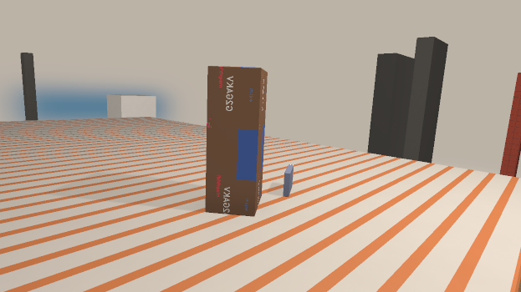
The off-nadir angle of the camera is 80°.
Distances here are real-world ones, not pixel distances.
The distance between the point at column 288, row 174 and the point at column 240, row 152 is 12.3cm.
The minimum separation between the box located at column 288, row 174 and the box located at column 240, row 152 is 3.4cm.
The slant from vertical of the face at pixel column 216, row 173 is 0°.
